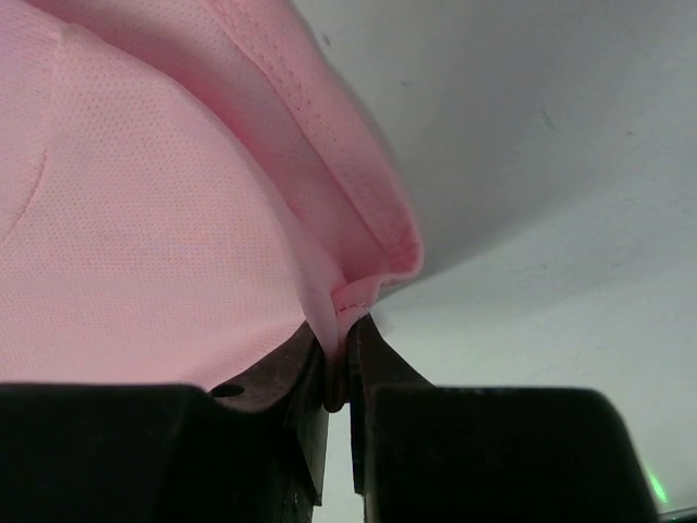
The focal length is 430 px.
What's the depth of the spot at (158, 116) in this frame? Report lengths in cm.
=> Looks like 11.0 cm.
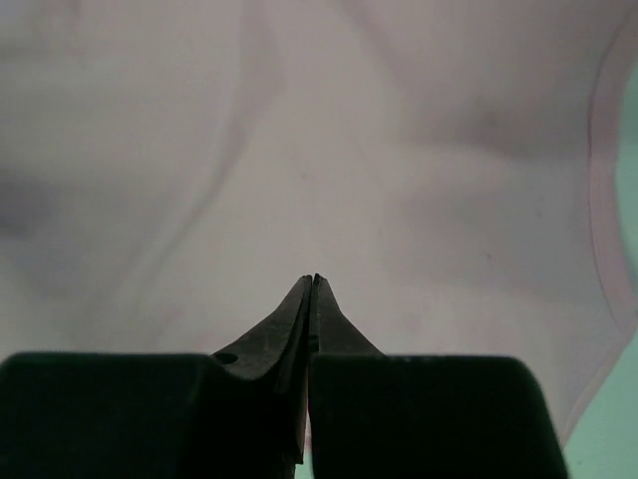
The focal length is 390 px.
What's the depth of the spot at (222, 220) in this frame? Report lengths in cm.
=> Looks like 25.9 cm.
